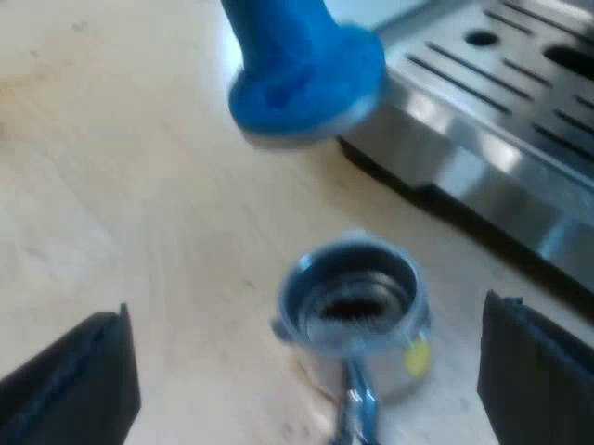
What is the depth value of the point at (329,83) in cm? Round it. Approximately 15 cm.
Please report the distance between the lens and the point at (568,208). I need it in cm. Round it. Approximately 23 cm.
Could you estimate how far the point at (153,311) is from the camera in cm? Round it. Approximately 27 cm.
